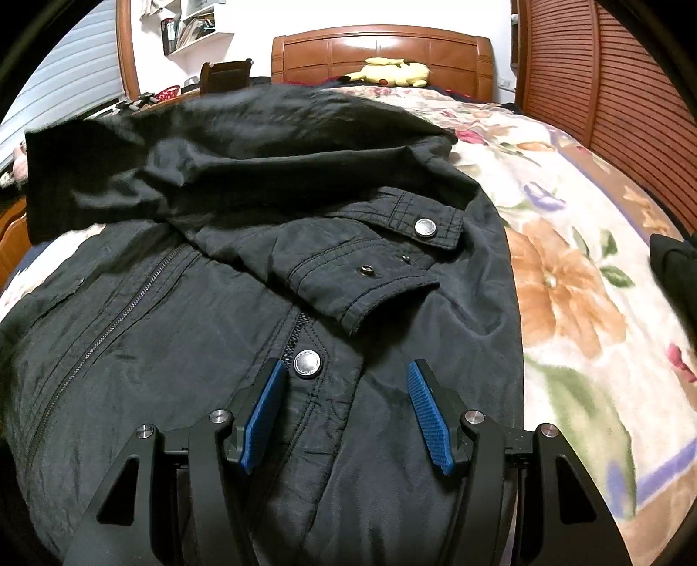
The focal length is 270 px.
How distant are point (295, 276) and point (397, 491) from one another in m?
0.120

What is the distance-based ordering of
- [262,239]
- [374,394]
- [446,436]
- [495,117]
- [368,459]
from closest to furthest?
[446,436], [368,459], [374,394], [262,239], [495,117]

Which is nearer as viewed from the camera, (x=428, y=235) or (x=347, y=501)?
(x=347, y=501)

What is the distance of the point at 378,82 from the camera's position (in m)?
1.061

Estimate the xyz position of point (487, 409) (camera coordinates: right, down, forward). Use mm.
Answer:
(61, 48, 104)

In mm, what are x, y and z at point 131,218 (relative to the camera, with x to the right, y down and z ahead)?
(-199, -75, 191)

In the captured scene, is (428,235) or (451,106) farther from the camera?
(451,106)

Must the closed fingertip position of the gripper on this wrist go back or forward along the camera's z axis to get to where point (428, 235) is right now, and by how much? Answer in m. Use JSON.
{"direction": "forward", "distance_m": 0.051}

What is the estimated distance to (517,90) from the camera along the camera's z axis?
0.840m

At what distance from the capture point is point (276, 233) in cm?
18.0

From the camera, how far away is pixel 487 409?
10.4cm

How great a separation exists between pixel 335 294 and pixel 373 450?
78 millimetres

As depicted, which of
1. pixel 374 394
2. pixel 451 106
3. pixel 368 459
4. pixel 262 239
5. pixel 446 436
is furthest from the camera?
pixel 451 106

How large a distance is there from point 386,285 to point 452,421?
0.275ft

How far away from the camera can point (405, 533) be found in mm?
75

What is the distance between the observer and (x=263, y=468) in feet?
0.312

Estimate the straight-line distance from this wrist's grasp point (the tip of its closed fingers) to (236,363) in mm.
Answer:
58

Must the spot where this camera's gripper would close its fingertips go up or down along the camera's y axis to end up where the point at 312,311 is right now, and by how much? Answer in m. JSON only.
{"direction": "up", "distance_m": 0.030}

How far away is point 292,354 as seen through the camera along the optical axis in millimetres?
135

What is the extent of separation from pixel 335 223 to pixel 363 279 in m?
0.060

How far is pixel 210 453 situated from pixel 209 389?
2.61 inches

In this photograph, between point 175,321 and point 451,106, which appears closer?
point 175,321

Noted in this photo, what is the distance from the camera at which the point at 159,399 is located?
0.366 feet

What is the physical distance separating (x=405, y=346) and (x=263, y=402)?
7.8 centimetres

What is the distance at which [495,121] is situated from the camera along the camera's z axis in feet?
1.956

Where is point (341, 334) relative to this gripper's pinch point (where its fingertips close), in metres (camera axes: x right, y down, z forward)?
(-0.004, -0.019, 0.013)

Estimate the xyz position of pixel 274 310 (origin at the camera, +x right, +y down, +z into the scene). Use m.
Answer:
(-0.042, 0.006, 0.156)
